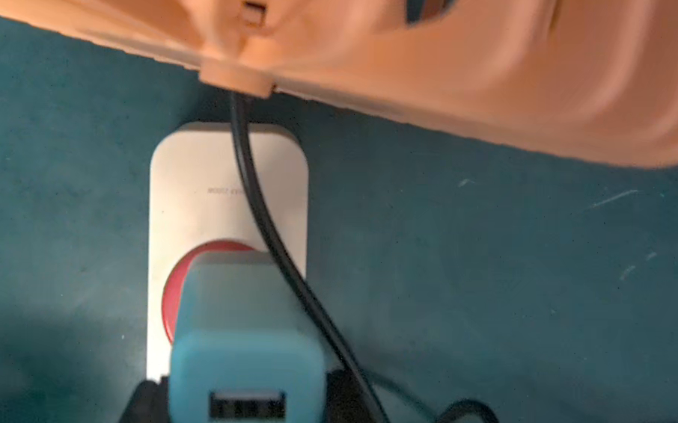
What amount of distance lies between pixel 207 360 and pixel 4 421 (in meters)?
0.143

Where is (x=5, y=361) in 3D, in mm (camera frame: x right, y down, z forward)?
(-118, 51, 164)

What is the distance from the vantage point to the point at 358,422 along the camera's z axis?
0.084 metres

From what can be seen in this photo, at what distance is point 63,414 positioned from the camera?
17.1 centimetres

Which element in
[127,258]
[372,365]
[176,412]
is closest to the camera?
[176,412]

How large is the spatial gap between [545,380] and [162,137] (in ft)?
0.493

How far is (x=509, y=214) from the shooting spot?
0.188 meters

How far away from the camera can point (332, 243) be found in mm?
179

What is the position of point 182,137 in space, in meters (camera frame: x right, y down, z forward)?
(-0.045, -0.020, 0.138)

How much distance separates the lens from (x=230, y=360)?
3.06 inches

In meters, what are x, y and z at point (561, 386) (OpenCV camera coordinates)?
(0.071, 0.053, 0.200)

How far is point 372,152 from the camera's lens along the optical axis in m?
0.176

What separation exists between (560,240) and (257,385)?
0.141m

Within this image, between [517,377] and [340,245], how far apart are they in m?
0.072

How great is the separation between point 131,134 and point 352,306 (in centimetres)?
9.4

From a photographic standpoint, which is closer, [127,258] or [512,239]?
[127,258]

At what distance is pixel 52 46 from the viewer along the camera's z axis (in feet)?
0.495

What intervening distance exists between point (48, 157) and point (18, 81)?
0.088 ft

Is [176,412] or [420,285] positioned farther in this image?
[420,285]

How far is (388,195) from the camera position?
0.179 metres

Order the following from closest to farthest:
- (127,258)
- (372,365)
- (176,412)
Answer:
(176,412)
(127,258)
(372,365)

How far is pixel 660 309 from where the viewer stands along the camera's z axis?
20.2 centimetres
